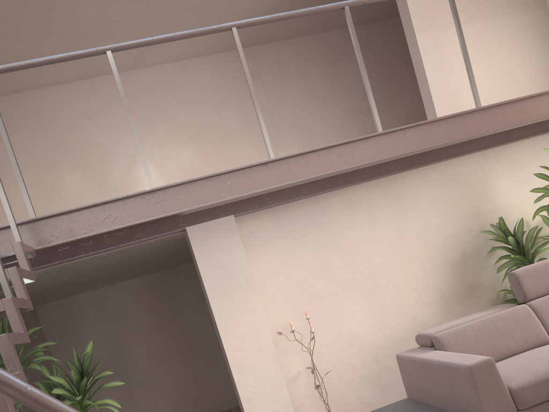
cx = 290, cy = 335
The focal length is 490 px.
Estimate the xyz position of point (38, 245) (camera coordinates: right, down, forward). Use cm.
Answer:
(-165, -59, 317)

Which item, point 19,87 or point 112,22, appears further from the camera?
point 19,87

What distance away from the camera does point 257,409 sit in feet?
13.3

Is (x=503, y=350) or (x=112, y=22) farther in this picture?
(x=112, y=22)

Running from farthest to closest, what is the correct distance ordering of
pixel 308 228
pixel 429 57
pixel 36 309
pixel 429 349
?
pixel 36 309, pixel 429 57, pixel 308 228, pixel 429 349

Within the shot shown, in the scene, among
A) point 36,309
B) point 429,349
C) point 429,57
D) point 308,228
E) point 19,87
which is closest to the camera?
point 429,349

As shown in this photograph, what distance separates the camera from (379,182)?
4410mm

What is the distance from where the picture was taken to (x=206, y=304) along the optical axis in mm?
6483

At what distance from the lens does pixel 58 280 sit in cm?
456

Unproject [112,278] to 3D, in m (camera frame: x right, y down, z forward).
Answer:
(-2.07, -0.66, 5.64)

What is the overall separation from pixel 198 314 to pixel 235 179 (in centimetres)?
325

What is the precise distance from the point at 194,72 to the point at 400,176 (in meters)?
3.04

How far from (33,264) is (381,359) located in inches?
119

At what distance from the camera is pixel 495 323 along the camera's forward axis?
3552 millimetres

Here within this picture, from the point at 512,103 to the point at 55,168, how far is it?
4714 mm

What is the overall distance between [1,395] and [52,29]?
4174 mm

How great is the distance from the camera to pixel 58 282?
4719 millimetres

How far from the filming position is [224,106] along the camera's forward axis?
5.88m

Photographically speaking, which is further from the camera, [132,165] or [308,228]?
[132,165]

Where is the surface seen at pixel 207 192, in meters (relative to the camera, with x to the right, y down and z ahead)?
(-0.58, -1.00, 3.39)

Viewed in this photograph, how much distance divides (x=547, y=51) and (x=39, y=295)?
5765 mm

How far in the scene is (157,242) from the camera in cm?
416

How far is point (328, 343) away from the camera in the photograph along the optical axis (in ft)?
14.3
